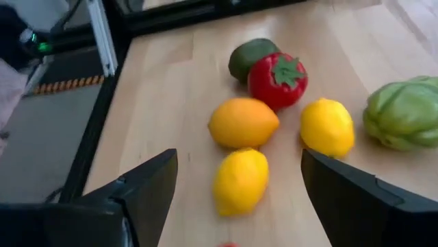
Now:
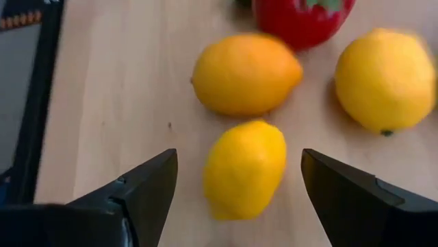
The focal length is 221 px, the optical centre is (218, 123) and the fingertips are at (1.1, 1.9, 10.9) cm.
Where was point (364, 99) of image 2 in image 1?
[315, 136]
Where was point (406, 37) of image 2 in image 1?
[335, 102]
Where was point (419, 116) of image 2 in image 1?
[348, 146]
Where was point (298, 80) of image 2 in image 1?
[276, 127]
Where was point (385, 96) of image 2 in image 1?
[326, 134]
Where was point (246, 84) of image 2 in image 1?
[243, 126]
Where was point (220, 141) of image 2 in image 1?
[224, 160]
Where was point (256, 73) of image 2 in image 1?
[250, 120]
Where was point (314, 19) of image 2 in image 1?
[282, 90]
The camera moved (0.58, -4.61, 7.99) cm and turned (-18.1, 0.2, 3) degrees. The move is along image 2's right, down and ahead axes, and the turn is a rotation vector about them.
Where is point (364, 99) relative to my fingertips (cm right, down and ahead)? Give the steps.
Same point in image 1: (315, 136)
Lens distortion: small
With the camera's turn undone = (315, 136) rotated by (18.1, -0.2, -3) degrees = (316, 60)
Parallax in x = 316 - 364 = -48 px
Pixels from centre = 316 - 218 = 98 px
Depth = (focal length * move right - pixels from centre * move ahead) / parallax = (221 * 0.58 - 98 * 7.99) / (-48) = (128.18 - 783.02) / (-48) = -654.84 / (-48) = 13.6 cm
Right of the camera = (x - centre x) * depth / focal length = (364 - 218) * 13.6 / 221 = 9.0 cm
Down from the camera = (y - centre y) * depth / focal length = (99 - 123) * 13.6 / 221 = -1.5 cm
Offset = (right, down, depth) - fingertips = (9.0, -1.5, 13.6) - (1.1, 1.9, 10.9) = (7.9, -3.4, 2.7) cm
Would closing now pinch that exact spot? no
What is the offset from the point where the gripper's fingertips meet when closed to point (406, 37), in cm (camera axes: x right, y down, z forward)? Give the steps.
Same point in image 1: (335, 102)
Lens distortion: small
With the camera's turn undone = (335, 102) rotated by (18.1, -0.2, -3) degrees = (341, 20)
Parallax in x = 341 - 406 = -65 px
Pixels from centre = 341 - 218 = 123 px
Depth = (focal length * move right - pixels from centre * move ahead) / parallax = (221 * 0.58 - 123 * 7.99) / (-65) = (128.18 - 982.77) / (-65) = -854.59 / (-65) = 13.1 cm
Right of the camera ~ 11.3 cm
Down from the camera ~ -5.2 cm
Offset = (right, down, depth) - fingertips = (11.3, -5.2, 13.1) - (1.1, 1.9, 10.9) = (10.2, -7.1, 2.2) cm
Would closing now pinch that exact spot? no
